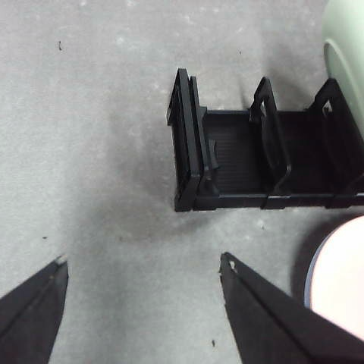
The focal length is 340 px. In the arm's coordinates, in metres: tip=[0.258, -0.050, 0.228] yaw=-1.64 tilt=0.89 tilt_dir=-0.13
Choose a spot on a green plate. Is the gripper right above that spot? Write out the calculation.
Green plate: at (356, 68)
Going straight down, the gripper lands at: (130, 337)
Offset right in the picture ≈ 0.168 m
Offset up in the picture ≈ 0.176 m
Picture right, in the arm's axes = (cos(yaw), sin(yaw)) = (cos(-1.64), sin(-1.64)) = (-0.069, -0.998)
Picture up, in the arm's axes = (-sin(yaw), cos(yaw)) = (0.998, -0.069)
Move = offset right × picture right + offset up × picture up = 0.168 × (-0.069, -0.998) + 0.176 × (0.998, -0.069) = (0.164, -0.180) m
New position = tip + move = (0.258, -0.050) + (0.164, -0.180) = (0.422, -0.230) m
Length of the move = √(0.164² + (-0.180)²) = 0.244 m
Lined up (within 0.02 m)? 0.244 ≥ 0.02, so no
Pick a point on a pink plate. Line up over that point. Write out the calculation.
Pink plate: at (352, 281)
Going straight down, the gripper lands at: (130, 337)
Offset right in the picture ≈ 0.212 m
Offset up in the picture ≈ 0.049 m
Picture right, in the arm's axes = (cos(yaw), sin(yaw)) = (cos(-1.64), sin(-1.64)) = (-0.069, -0.998)
Picture up, in the arm's axes = (-sin(yaw), cos(yaw)) = (0.998, -0.069)
Move = offset right × picture right + offset up × picture up = 0.212 × (-0.069, -0.998) + 0.049 × (0.998, -0.069) = (0.034, -0.215) m
New position = tip + move = (0.258, -0.050) + (0.034, -0.215) = (0.292, -0.265) m
Length of the move = √(0.034² + (-0.215)²) = 0.218 m
Lined up before moving (within 0.02 m)? 0.218 ≥ 0.02, so no
